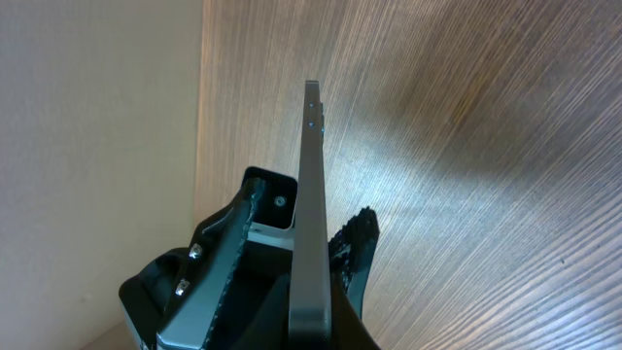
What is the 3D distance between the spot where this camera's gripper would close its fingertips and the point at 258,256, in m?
0.102

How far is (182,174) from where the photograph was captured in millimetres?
623

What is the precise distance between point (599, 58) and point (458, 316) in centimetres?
29.2

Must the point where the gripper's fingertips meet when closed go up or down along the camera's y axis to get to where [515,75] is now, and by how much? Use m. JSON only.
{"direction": "up", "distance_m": 0.114}

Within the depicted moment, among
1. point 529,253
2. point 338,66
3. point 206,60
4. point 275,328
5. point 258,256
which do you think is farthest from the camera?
point 206,60

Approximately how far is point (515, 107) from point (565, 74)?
0.125 ft

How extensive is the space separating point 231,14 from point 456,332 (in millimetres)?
500

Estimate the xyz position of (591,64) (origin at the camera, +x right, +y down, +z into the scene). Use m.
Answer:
(0.201, -0.078, 0.221)

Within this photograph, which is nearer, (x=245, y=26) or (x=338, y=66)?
(x=338, y=66)

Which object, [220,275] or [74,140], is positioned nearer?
[220,275]

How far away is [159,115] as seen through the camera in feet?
1.660

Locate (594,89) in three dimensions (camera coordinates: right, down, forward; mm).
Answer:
(206, -61, 225)

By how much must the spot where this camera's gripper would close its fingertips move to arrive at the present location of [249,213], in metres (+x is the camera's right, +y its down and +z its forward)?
(-0.023, -0.019, 0.032)

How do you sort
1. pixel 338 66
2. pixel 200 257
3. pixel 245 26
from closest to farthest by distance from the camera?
1. pixel 200 257
2. pixel 338 66
3. pixel 245 26

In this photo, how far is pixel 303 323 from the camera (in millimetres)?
66

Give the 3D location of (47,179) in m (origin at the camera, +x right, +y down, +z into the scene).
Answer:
(-0.353, 0.007, 0.423)

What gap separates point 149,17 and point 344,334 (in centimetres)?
47.2

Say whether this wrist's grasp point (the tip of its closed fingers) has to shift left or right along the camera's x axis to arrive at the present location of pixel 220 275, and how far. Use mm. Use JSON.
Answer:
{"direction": "left", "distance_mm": 37}

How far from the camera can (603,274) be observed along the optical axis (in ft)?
0.862

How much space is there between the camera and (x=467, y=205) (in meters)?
0.314

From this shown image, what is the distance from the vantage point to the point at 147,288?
241mm

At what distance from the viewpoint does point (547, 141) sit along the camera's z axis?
0.253m

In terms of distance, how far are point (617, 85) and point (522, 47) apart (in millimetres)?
66

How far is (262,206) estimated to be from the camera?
0.732ft

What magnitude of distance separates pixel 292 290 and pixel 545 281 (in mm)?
327

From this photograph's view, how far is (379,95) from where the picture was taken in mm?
333

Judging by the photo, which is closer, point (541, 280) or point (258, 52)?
point (541, 280)
